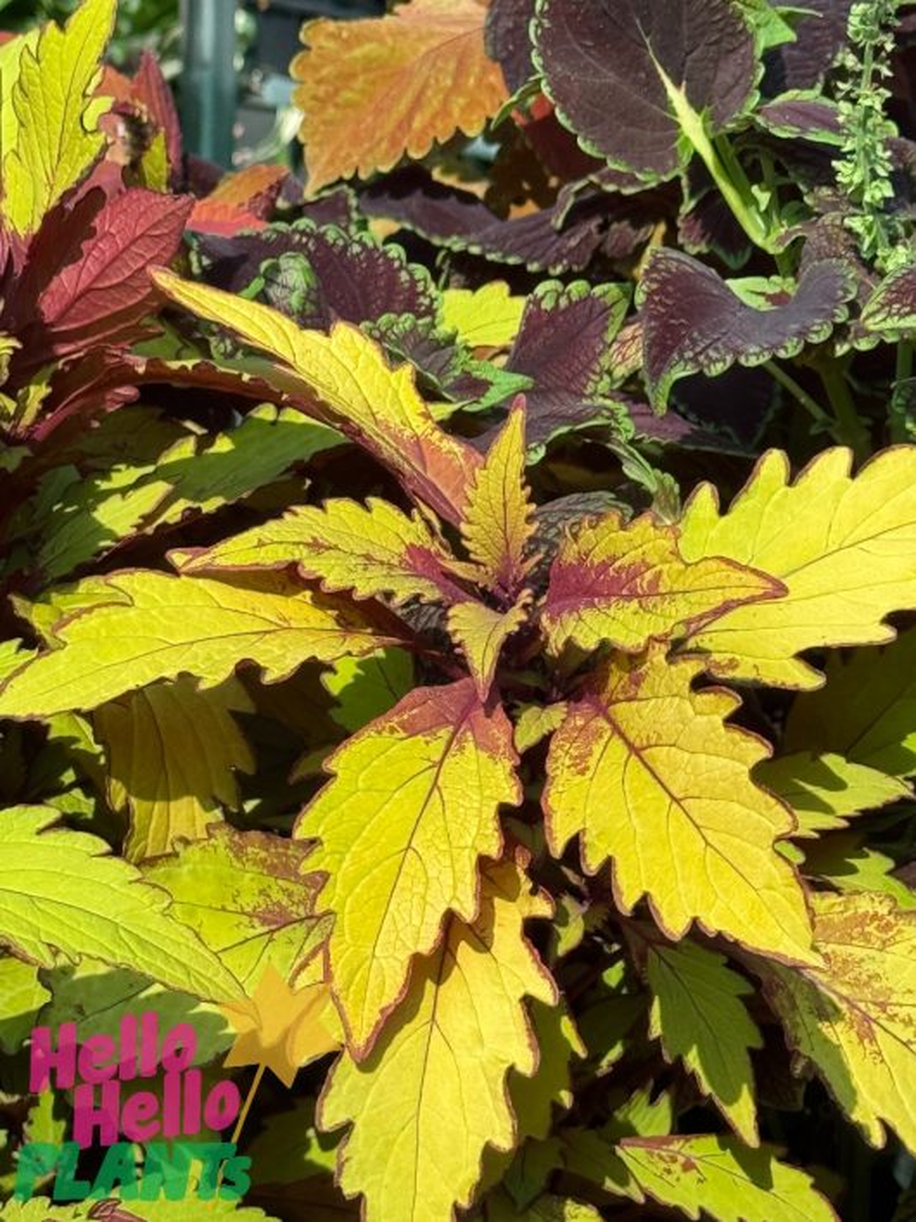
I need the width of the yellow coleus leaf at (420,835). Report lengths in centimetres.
Maybe 3.8 cm.
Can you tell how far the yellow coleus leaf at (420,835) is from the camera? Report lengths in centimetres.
Estimated at 42.9 cm.
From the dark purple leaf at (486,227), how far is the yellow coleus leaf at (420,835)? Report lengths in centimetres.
My estimate is 27.5 cm.
